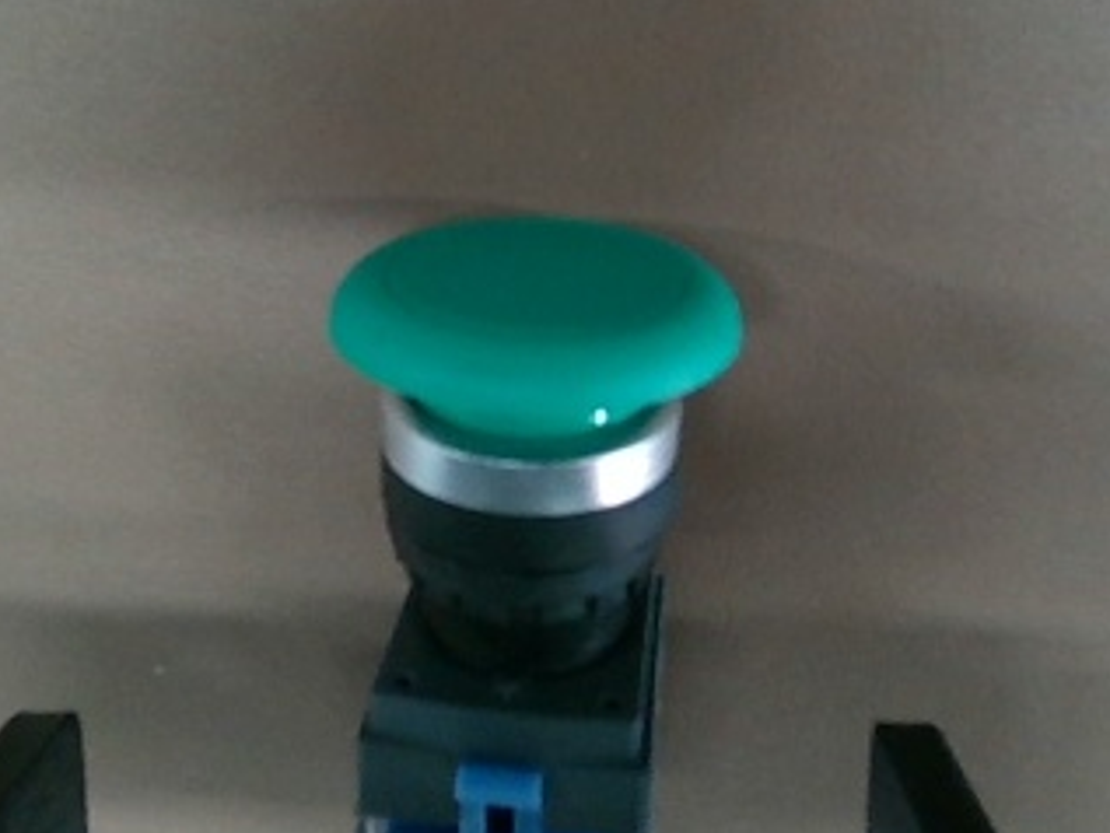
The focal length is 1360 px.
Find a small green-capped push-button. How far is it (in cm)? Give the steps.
Pixel: (537, 330)
Opposite edges: (334, 336), (740, 336)
Apparent size = 740 - 334 = 406 px
True size ≈ 3.8 cm
Depth = focal length × true size / apparent size = 1360 × 3.8 / 406 = 12.7 cm
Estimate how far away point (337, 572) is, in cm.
16.5
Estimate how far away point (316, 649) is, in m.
0.17
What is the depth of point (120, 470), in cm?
16.4
